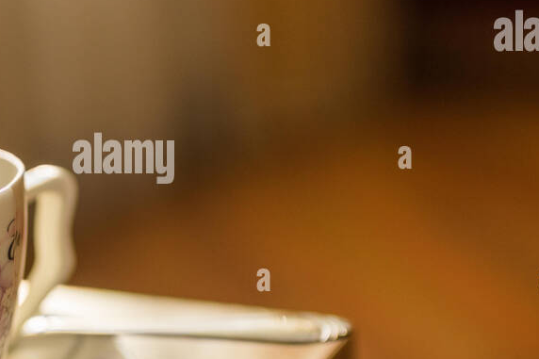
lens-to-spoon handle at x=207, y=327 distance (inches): 19
